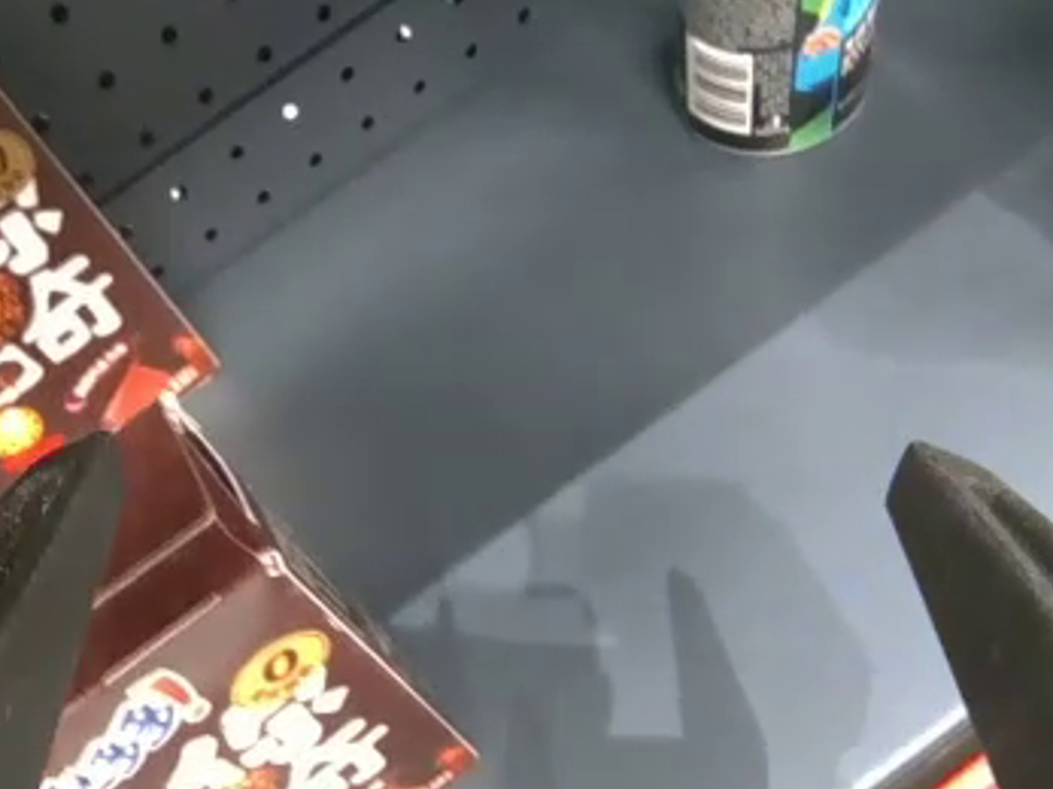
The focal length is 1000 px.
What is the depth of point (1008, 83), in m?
0.338
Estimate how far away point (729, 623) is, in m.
0.289
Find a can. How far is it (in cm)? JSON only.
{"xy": [781, 25], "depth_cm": 30.2}
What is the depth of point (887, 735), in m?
0.265
